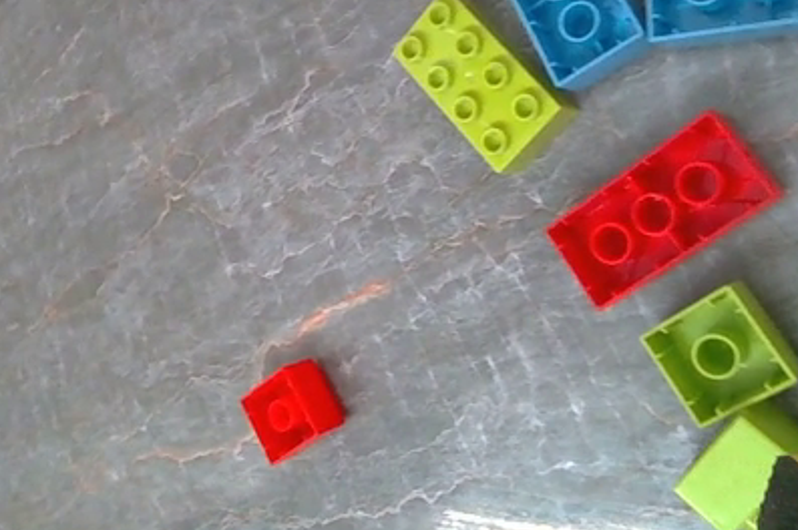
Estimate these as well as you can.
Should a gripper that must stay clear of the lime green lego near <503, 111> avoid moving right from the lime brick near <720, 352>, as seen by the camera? no
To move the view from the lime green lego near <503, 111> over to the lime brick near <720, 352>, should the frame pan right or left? right
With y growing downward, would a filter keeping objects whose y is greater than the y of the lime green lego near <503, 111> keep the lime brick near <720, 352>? yes
